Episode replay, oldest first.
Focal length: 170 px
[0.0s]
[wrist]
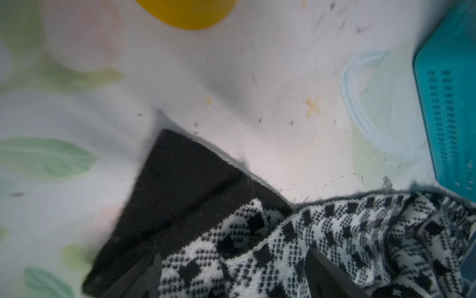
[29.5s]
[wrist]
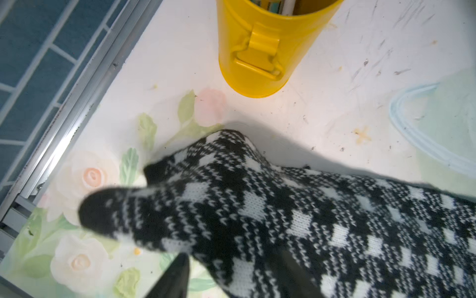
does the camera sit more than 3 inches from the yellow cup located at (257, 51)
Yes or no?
yes
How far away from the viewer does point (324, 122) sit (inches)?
8.2
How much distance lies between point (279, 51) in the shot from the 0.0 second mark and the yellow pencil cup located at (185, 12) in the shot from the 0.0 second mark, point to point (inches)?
3.3
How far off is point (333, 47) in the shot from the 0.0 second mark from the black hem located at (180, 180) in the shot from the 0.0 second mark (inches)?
7.8
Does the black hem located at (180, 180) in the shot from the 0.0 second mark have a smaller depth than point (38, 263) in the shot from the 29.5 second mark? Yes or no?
yes
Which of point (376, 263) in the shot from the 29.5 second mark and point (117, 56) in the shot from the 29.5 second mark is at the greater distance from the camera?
point (117, 56) in the shot from the 29.5 second mark
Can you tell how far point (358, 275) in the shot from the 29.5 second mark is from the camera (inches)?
6.7
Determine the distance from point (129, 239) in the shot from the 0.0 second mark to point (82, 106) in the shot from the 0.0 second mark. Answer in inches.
4.1
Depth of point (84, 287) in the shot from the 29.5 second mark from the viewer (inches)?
7.9
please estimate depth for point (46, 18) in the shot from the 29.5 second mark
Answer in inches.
7.4
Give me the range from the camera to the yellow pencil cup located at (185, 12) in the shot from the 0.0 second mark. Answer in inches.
4.8
